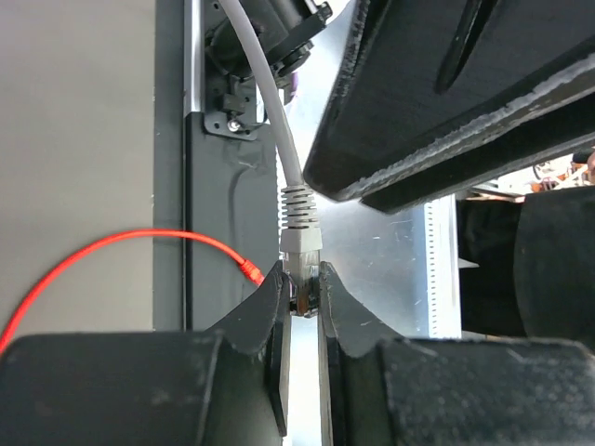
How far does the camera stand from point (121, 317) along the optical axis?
33.6cm

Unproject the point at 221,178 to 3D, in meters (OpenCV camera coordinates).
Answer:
(-0.091, -0.051, 0.412)

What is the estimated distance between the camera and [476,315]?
2.908 ft

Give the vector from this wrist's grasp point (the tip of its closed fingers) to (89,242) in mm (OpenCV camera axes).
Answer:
(-191, -3, 173)

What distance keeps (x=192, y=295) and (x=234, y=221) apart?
94 mm

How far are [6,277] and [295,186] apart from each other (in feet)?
0.947

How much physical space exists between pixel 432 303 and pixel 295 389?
0.356 metres

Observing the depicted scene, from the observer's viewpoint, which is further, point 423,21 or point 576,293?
point 576,293

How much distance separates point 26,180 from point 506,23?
350 mm

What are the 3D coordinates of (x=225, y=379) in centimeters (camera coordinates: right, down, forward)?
(-0.9, 1.9, 4.4)

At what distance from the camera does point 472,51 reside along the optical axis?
0.214ft

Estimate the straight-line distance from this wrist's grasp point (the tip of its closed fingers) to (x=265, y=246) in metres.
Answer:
0.300

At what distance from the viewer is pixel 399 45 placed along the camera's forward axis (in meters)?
0.073

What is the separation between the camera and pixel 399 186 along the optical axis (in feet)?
0.355

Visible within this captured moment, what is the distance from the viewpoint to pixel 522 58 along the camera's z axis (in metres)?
0.061

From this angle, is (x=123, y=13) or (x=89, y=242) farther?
(x=123, y=13)

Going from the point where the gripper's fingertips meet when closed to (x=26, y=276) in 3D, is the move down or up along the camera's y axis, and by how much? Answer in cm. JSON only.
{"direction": "down", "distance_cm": 2.4}

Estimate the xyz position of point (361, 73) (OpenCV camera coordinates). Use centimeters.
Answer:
(1.3, -3.2, 7.8)

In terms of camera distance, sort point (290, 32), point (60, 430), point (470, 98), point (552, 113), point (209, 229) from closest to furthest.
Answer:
point (60, 430) < point (470, 98) < point (552, 113) < point (290, 32) < point (209, 229)

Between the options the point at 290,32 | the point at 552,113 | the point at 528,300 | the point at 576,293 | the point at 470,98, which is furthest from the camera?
the point at 528,300

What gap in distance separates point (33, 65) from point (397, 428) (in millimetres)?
390

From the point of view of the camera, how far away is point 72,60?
32.3 cm

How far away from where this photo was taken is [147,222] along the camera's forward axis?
14.11 inches

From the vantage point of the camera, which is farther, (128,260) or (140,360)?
(128,260)

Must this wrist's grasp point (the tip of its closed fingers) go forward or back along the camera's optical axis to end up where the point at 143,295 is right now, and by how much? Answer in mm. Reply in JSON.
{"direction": "forward", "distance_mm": 201}

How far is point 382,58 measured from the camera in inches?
2.96

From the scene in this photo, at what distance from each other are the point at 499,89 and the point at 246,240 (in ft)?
1.250
